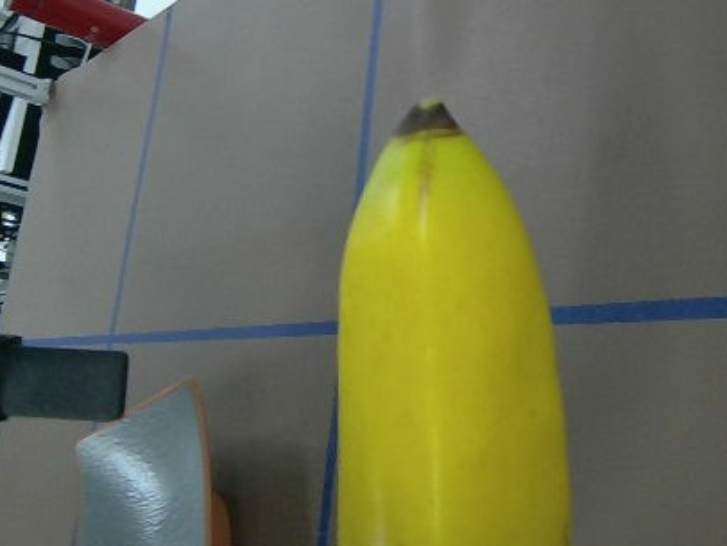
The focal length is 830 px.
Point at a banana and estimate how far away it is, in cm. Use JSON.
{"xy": [450, 410], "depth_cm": 12.3}
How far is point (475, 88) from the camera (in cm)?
54.6
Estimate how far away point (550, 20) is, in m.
0.510
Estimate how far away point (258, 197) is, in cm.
72.3
